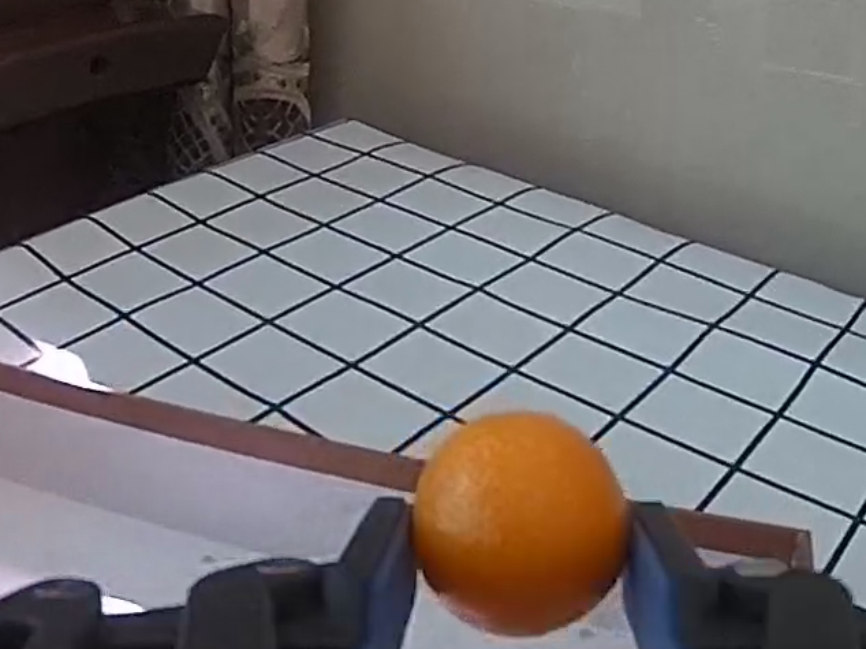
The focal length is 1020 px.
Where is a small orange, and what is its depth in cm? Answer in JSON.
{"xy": [519, 523], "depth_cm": 13.3}
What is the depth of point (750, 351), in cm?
41.4
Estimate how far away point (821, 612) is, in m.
0.086
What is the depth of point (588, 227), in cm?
50.8
